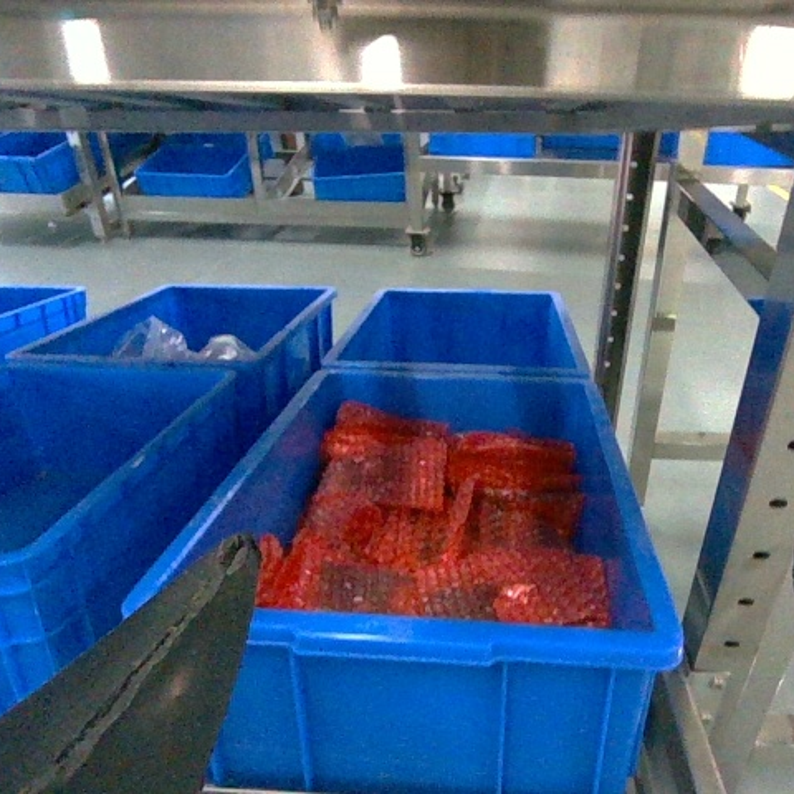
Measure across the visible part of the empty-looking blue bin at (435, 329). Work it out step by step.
True size ≈ 34.4 cm
Opposite edges: (351, 326), (576, 335)
Apparent size = √((576 − 351)² + (335 − 326)²) = 225 px
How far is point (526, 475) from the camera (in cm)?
74.0
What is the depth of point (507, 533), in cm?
67.1
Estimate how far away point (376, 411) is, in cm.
80.6
